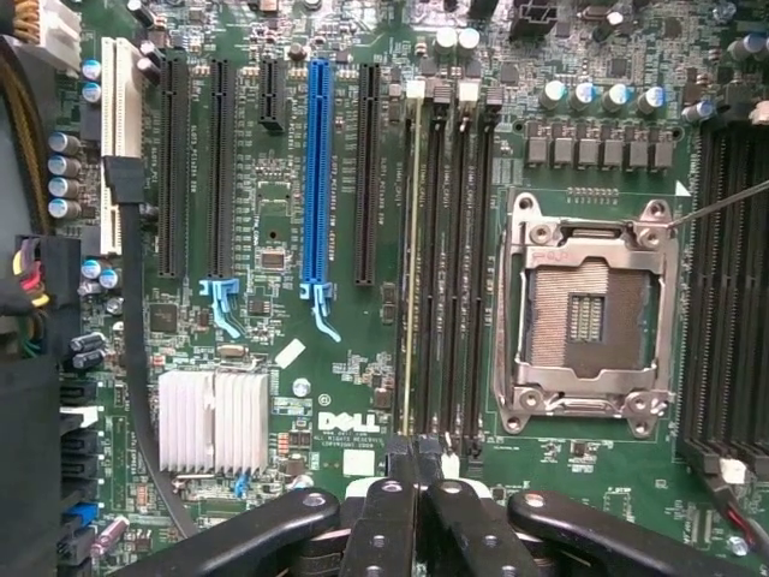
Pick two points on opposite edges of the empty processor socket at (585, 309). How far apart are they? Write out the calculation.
Real size ≈ 8.3 cm
Opposite edges: (580, 416), (590, 220)
Apparent size = √((590 - 580)² + (416 - 220)²) = 196 px
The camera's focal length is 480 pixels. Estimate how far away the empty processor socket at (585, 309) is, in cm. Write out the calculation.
Distance = focal length × real size / apparent size = 480 × 8.3 / 196 = 20.3 cm
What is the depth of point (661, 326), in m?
0.200
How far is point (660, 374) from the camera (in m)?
0.201
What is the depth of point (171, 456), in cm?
19.9
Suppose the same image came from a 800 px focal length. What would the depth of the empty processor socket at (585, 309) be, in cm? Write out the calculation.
Distance = focal length × real size / apparent size = 800 × 8.3 / 196 = 33.9 cm
